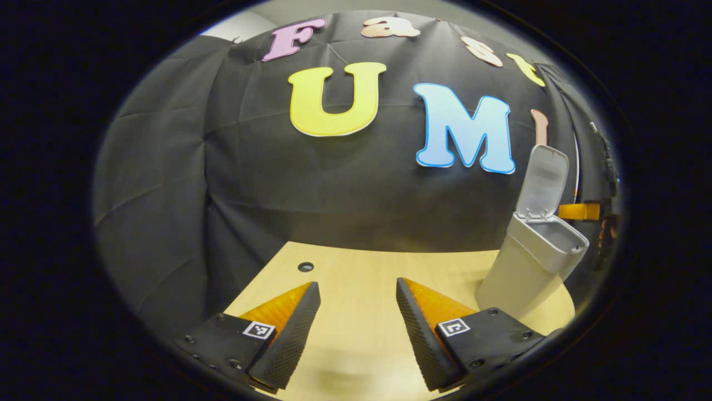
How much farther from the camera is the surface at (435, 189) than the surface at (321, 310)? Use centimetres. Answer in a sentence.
The range offset of the surface at (435, 189) beyond the surface at (321, 310) is 11.3 cm.
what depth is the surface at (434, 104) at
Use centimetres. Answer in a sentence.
Looking through the camera, the surface at (434, 104) is about 42.1 cm away.
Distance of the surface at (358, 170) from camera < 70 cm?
Yes
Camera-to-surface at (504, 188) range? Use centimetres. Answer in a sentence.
By my estimate, the surface at (504, 188) is 46.2 cm from the camera.
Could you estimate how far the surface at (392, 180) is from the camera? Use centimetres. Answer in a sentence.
The depth of the surface at (392, 180) is 53.0 cm.
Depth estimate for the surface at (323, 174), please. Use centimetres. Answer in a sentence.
Seen from the camera, the surface at (323, 174) lies at a depth of 57.5 cm.
